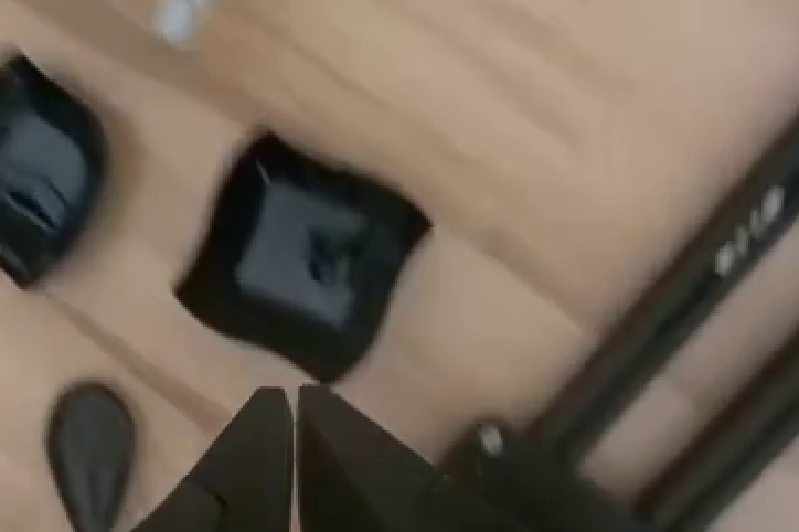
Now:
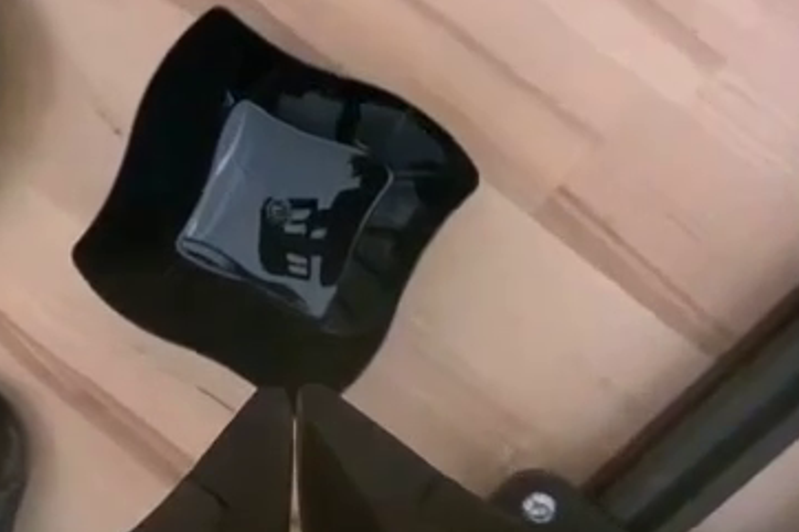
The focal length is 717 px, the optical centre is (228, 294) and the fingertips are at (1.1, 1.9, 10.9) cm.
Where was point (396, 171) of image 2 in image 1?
[383, 225]
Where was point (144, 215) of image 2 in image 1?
[219, 261]
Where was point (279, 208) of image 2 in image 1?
[306, 253]
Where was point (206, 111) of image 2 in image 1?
[257, 190]
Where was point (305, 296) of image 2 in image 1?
[325, 309]
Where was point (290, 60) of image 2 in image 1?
[310, 154]
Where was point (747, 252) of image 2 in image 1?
[612, 266]
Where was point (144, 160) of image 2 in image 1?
[218, 227]
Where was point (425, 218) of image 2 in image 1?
[401, 252]
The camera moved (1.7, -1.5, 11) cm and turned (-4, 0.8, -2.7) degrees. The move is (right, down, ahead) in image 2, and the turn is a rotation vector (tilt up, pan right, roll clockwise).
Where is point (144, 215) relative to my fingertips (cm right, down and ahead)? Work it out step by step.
In image 1: (219, 261)
Lens distortion: small
Corrected for the turn = (219, 261) rotated by (4, -0.8, 2.7) degrees = (212, 210)
Parallax in x = 212 − 144 = 68 px
Pixels from centre = 212 − 228 = -16 px
Depth = (focal length × move right − pixels from centre × move ahead) / parallax = (717 × 1.7 − (-16) × 11) / 68 = (1218.9 − (-176)) / 68 = 1394.9 / 68 = 20.5 cm
Right of the camera = (x − centre x) × depth / focal length = (144 − 228) × 20.5 / 717 = -2.4 cm
Down from the camera = (y − centre y) × depth / focal length = (215 − 294) × 20.5 / 717 = -2.3 cm
From the fingertips = (right, down, depth) − fingertips = (-2.4, -2.3, 20.5) − (1.1, 1.9, 10.9) = (-3.5, -4.2, 9.6) cm
Is that point where the fingertips would close? no
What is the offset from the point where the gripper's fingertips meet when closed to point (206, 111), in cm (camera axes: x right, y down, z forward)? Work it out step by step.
In image 1: (257, 190)
Lens distortion: small
Corrected for the turn = (257, 190) rotated by (4, -0.8, 2.7) degrees = (253, 140)
Parallax in x = 253 − 206 = 47 px
Pixels from centre = 253 − 228 = 25 px
Depth = (focal length × move right − pixels from centre × move ahead) / parallax = (717 × 1.7 − 25 × 11) / 47 = (1218.9 − 275) / 47 = 943.9 / 47 = 20.1 cm
Right of the camera = (x − centre x) × depth / focal length = (206 − 228) × 20.1 / 717 = -0.6 cm
Down from the camera = (y − centre y) × depth / focal length = (111 − 294) × 20.1 / 717 = -5.1 cm
From the fingertips = (right, down, depth) − fingertips = (-0.6, -5.1, 20.1) − (1.1, 1.9, 10.9) = (-1.7, -7.0, 9.2) cm
Is that point where the fingertips would close? no
